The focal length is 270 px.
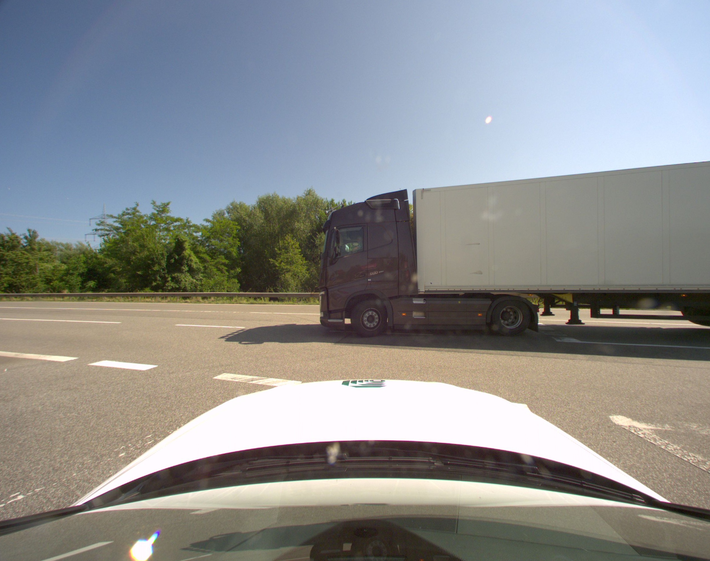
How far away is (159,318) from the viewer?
11.7m

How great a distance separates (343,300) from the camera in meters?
7.25

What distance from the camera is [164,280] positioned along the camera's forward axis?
25531mm

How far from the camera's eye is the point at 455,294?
946cm

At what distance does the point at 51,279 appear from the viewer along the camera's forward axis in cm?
3320

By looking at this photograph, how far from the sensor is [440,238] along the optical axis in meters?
7.34

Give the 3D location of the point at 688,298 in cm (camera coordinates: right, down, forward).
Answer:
(790, 47, 639)

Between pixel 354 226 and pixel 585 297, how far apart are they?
6280 mm

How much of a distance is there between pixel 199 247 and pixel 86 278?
1574cm

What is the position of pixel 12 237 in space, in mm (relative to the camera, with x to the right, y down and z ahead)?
(-44942, -5236, 34351)

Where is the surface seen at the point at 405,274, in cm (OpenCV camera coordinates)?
(124, -11, 721)

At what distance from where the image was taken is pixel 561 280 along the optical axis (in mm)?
6851

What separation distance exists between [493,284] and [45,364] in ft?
32.5

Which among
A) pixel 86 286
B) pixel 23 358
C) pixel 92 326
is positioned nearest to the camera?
pixel 23 358

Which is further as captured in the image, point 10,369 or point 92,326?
point 92,326

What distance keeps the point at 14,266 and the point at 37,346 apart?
1536 inches

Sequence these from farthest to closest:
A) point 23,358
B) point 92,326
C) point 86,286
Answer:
point 86,286, point 92,326, point 23,358

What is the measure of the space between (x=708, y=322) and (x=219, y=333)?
14.1 meters

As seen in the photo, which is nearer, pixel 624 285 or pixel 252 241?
pixel 624 285

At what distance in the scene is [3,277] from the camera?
34046 mm

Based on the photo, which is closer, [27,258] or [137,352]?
[137,352]

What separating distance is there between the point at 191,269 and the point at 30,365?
2459cm

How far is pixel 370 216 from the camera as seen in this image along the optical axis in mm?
7315
